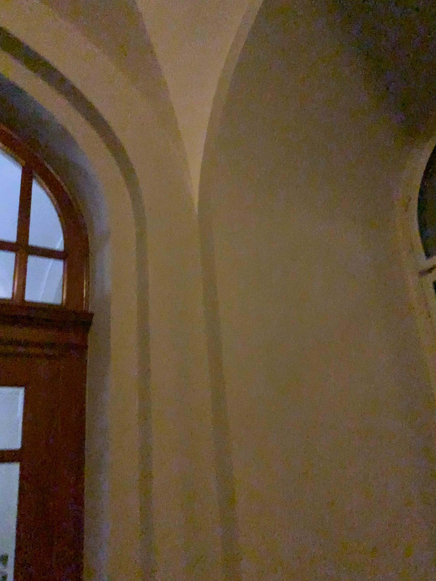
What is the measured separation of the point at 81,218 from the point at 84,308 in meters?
0.58

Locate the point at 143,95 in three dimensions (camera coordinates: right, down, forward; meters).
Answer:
(-0.45, -1.14, 2.91)

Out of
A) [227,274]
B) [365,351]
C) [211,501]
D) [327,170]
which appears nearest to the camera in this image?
[211,501]

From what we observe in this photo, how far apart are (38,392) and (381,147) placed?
2.66 meters

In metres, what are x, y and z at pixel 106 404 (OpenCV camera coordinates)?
(-0.56, 0.61, 2.46)

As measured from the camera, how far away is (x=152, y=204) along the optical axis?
280 centimetres

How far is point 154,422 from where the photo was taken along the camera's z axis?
2307mm

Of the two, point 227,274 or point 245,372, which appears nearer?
point 245,372

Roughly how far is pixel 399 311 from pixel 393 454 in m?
0.92

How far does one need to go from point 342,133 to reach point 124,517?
101 inches

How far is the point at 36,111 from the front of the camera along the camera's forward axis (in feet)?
9.34

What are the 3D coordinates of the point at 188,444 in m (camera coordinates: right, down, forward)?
(-0.14, 0.79, 2.38)

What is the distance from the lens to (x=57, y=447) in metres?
2.52

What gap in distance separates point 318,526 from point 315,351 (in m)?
0.89

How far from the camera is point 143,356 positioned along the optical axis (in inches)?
97.3

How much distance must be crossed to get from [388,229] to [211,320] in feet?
4.99

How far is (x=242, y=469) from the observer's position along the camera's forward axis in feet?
7.56

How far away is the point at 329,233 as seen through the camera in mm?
3125

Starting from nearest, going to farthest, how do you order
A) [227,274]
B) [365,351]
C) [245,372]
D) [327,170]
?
[245,372], [227,274], [365,351], [327,170]

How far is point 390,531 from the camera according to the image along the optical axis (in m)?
2.50

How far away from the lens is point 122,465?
7.48 ft

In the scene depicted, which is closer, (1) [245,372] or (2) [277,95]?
(1) [245,372]

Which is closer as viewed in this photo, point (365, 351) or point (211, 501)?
point (211, 501)
